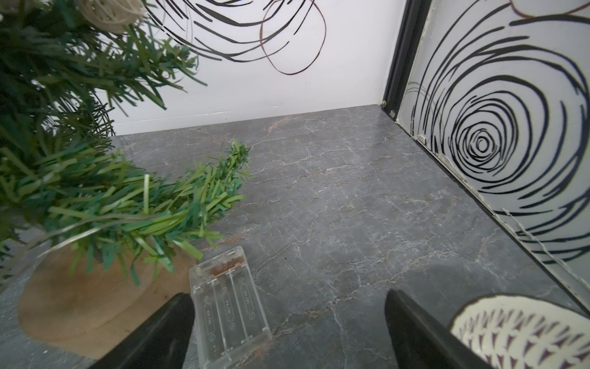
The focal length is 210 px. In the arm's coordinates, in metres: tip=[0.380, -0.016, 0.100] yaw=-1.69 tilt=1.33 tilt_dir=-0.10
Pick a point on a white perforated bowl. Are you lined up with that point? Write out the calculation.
White perforated bowl: at (523, 332)
Spot straight below the gripper: (297, 356)
Error right in the image: about 0.136 m
Error up in the image: about 0.002 m
Image right, in the arm's axes = (cos(yaw), sin(yaw)) = (cos(-1.69), sin(-1.69)) = (-0.119, -0.993)
Image up, in the arm's axes = (-sin(yaw), cos(yaw)) = (0.993, -0.119)
Move = error right * image right + error up * image up = 0.136 * (-0.119, -0.993) + 0.002 * (0.993, -0.119) = (-0.014, -0.135) m
Goal = tip + move = (0.380, -0.016) + (-0.014, -0.135) = (0.366, -0.151) m
Length of the move = sqrt((-0.014)^2 + (-0.135)^2) = 0.136 m
Lined up (within 0.02 m)? 0.136 >= 0.02, so no
